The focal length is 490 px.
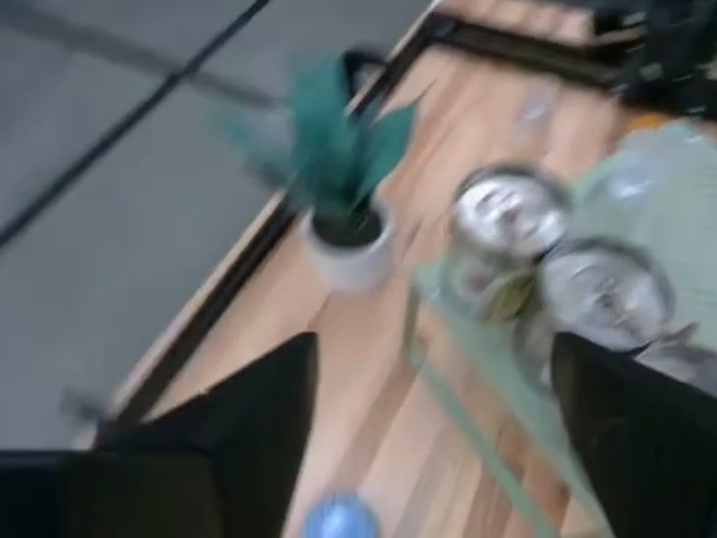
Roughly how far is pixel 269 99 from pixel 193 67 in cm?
45.2

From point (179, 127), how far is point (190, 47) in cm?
56.3

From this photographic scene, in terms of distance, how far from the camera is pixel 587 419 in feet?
0.286

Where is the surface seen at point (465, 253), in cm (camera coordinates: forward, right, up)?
(30.7, 6.9, 1.0)

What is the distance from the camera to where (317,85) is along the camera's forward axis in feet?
1.440

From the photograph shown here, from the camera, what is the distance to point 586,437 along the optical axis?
0.088 meters

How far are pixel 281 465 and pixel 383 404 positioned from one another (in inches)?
16.53

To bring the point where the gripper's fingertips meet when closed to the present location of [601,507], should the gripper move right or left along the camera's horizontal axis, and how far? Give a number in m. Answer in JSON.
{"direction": "right", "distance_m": 0.026}

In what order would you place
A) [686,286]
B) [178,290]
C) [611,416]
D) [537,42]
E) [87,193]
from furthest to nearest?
[87,193] → [178,290] → [537,42] → [686,286] → [611,416]

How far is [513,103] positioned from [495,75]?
71 millimetres

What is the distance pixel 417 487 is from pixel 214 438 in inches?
16.83

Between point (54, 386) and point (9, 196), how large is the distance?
86.1 centimetres

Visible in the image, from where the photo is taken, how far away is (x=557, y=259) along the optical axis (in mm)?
287

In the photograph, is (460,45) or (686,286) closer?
(686,286)

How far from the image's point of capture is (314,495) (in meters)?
0.450

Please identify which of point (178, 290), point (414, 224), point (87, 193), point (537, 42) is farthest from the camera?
point (87, 193)

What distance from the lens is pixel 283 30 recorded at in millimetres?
2335

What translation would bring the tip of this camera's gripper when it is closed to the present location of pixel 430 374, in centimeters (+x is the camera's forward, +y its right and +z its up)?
(39.0, 5.8, -8.9)

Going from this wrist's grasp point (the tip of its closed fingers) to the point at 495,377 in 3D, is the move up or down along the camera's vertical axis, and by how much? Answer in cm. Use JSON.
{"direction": "down", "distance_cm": 5.7}

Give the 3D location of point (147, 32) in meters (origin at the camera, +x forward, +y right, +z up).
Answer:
(2.432, -1.026, 1.155)

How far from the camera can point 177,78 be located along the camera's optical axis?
2204 mm

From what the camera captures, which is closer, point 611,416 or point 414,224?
point 611,416

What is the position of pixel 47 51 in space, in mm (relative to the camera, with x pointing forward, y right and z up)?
(2411, -1480, 1037)

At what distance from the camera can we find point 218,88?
2.134 metres

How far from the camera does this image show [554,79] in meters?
0.720

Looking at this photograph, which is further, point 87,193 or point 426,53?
point 87,193

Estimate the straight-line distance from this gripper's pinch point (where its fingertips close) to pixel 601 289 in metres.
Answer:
0.207
